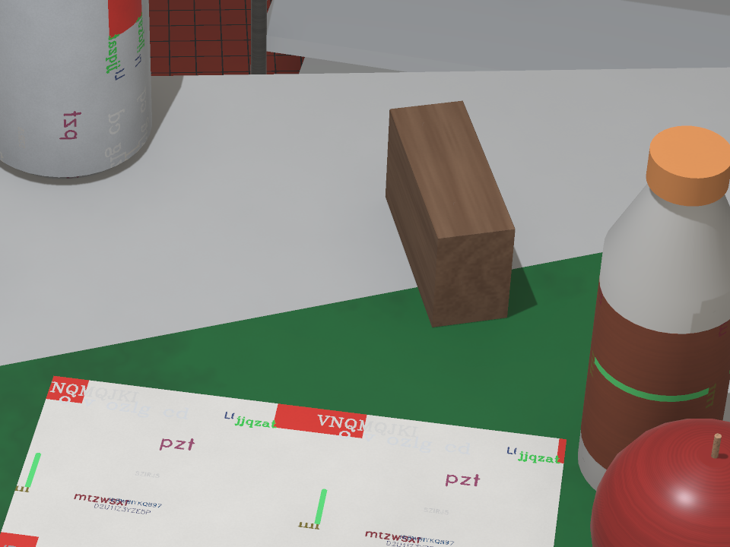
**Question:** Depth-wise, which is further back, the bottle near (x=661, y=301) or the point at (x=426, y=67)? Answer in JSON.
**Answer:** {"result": "point at (x=426, y=67)"}

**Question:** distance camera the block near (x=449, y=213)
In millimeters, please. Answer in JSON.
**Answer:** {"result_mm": 1074}

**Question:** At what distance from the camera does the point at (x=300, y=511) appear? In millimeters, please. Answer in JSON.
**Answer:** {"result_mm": 1015}

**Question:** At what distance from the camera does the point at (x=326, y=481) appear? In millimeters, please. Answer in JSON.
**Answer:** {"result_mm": 1027}

